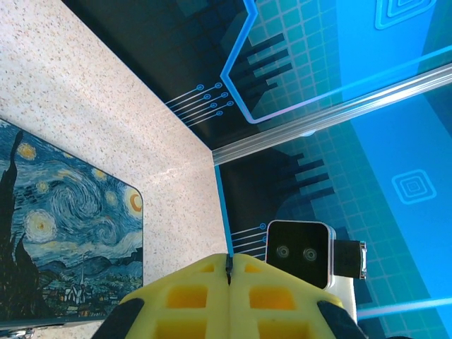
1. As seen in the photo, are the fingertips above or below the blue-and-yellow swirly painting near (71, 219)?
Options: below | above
below
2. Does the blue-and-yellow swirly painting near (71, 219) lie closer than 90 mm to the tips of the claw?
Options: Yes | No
No
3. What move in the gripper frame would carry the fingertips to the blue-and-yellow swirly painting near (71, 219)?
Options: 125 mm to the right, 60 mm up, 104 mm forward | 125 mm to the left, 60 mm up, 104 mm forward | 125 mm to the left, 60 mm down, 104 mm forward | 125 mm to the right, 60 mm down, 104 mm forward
125 mm to the left, 60 mm down, 104 mm forward
